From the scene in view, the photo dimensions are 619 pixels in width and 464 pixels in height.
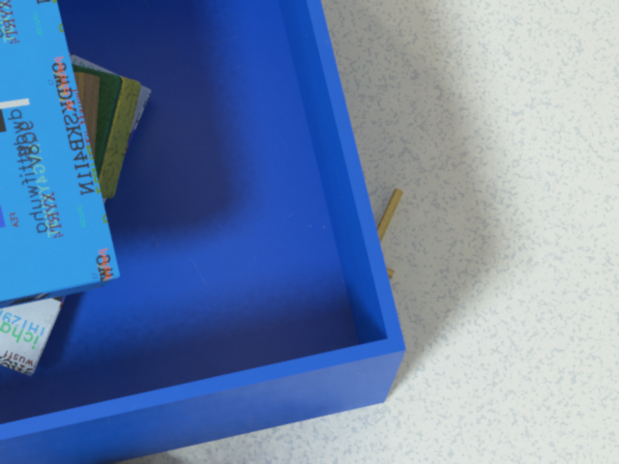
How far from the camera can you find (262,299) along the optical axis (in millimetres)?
730

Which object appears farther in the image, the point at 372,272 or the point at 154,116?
the point at 154,116

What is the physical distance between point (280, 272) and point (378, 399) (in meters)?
0.091

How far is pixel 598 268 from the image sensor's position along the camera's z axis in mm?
737

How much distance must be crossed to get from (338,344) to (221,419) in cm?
10.9

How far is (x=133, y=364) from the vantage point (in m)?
0.721

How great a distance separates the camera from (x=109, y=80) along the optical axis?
0.650 meters

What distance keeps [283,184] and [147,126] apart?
3.33 inches

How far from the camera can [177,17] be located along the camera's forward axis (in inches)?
30.37

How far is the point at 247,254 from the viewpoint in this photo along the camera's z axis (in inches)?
28.97

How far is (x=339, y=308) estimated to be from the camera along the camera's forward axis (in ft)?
2.389

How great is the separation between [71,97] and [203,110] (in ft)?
0.551

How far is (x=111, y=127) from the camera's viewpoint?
655 mm

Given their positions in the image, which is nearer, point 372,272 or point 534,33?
point 372,272

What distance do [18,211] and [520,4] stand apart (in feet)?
1.120

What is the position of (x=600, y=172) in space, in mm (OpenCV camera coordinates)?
(164, -33, 751)

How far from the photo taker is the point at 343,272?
0.723 m

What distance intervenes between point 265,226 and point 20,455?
0.202m

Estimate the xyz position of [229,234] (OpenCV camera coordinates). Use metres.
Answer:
(-0.044, 0.001, 0.739)

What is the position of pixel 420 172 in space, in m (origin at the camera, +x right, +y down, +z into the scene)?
(0.062, -0.033, 0.751)
